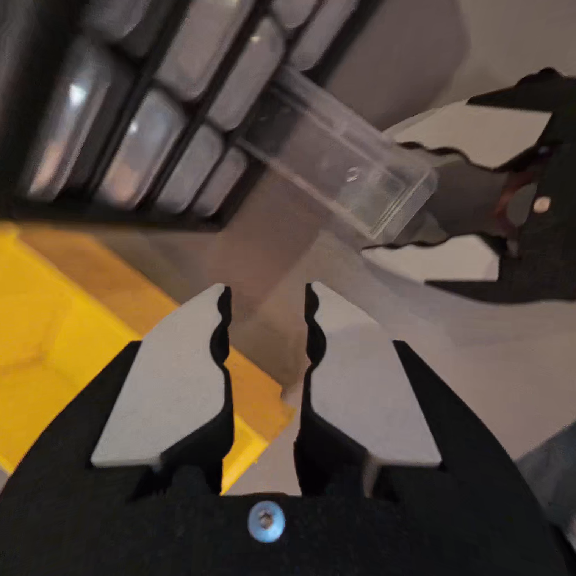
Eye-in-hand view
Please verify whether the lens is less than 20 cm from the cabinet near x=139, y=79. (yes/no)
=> Yes
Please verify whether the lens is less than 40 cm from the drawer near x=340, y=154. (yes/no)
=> Yes
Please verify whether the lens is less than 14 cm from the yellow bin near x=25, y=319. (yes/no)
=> No
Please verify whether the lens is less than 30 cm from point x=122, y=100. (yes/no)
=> Yes
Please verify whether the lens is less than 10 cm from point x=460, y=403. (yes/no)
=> Yes
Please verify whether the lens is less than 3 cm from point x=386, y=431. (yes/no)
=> No
